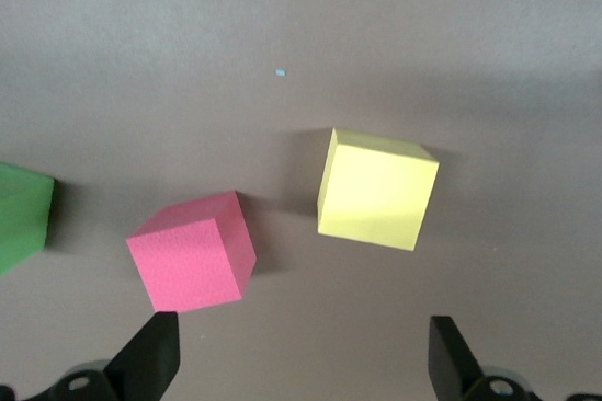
Find the left/right offset of the yellow block at (377, 178) relative to the tips of the gripper. Reply in plain English.
Answer:
About 3.9 cm right.
Find the left/right offset of the green block at (14, 196) relative to the tips of the gripper. Reply in plain English.
Answer:
About 19.9 cm left.
how far forward must the claw go to be level with the green block at (14, 196)
Reply in plain English.
Answer:
11.8 cm.
I want to know how far the yellow block at (377, 178) is from the camera. Reply in plain English.
Answer:
26.0 cm.
